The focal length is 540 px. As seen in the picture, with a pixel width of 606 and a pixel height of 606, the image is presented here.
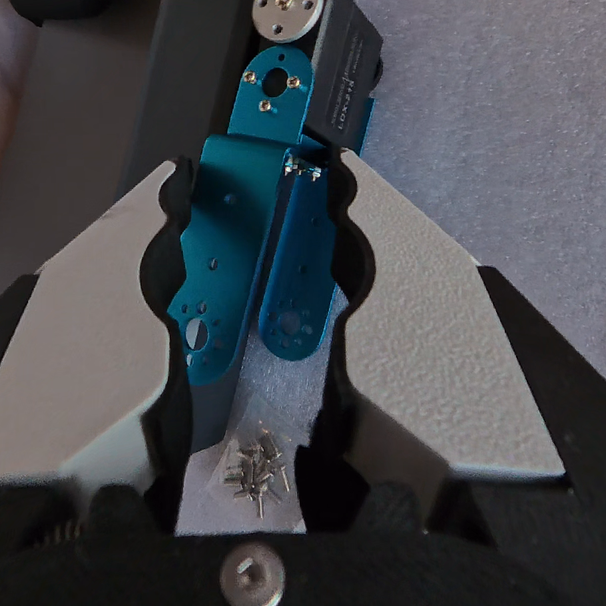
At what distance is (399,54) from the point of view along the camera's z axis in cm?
16.9

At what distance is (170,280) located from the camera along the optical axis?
0.349ft

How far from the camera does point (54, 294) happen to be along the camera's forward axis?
0.087 meters

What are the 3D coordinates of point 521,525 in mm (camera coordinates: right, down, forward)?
(23, 23, 66)

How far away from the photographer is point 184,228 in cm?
12.8

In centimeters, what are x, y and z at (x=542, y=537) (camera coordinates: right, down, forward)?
(2.5, 2.3, 6.5)

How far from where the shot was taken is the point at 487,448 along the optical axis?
7.2cm

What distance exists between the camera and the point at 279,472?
0.194m

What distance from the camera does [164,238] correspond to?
100 mm

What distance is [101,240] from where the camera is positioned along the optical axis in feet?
0.321

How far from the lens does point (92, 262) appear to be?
0.093m
